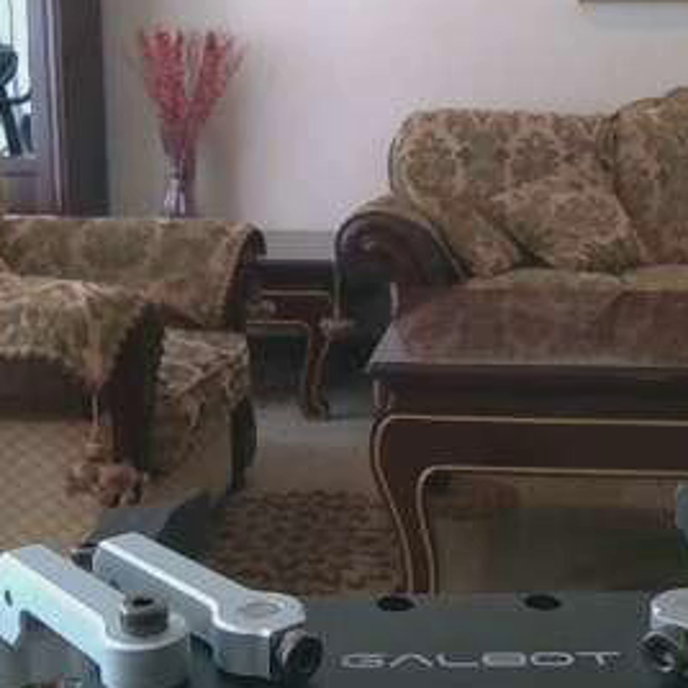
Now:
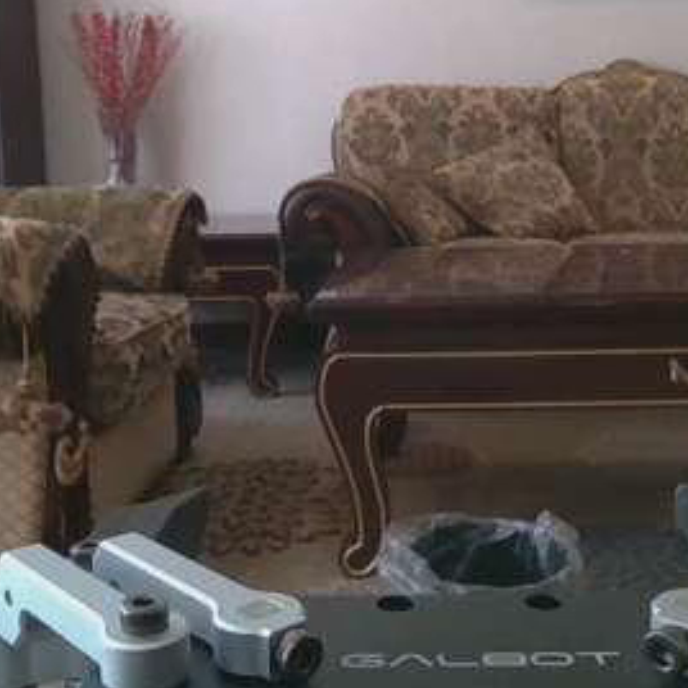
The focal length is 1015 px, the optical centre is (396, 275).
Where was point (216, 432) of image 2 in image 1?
[269, 460]
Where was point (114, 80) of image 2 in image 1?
[175, 96]
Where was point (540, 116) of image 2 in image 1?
[597, 145]
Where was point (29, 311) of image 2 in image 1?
[98, 379]
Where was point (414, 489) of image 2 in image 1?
[461, 530]
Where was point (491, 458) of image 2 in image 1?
[539, 500]
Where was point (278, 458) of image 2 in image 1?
[329, 490]
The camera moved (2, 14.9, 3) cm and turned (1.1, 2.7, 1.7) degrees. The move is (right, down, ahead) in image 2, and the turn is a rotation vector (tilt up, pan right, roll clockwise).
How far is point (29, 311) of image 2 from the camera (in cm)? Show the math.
In image 1: (98, 379)
Lens distortion: small
Without the rotation = (98, 379) rotated by (-1.1, -2.7, -1.7) degrees = (48, 410)
Disparity in y = 410 - 311 = 99 px
Pixels from centre = 410 - 275 = 135 px
Depth = (focal length · move down - pixels from centre · move ahead) / disparity = (1015 · 14.9 - 135 · 3) / 99 = (15123.5 - 405) / 99 = 14718.5 / 99 = 148.7 cm
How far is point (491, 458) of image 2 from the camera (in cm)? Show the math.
In image 1: (539, 500)
Lens distortion: small
Without the rotation = (539, 500) rotated by (-1.1, -2.7, -1.7) degrees = (498, 516)
Disparity in y = 516 - 458 = 58 px
Pixels from centre = 516 - 275 = 241 px
Depth = (focal length · move down - pixels from centre · move ahead) / disparity = (1015 · 14.9 - 241 · 3) / 58 = (15123.5 - 723) / 58 = 14400.5 / 58 = 248.3 cm
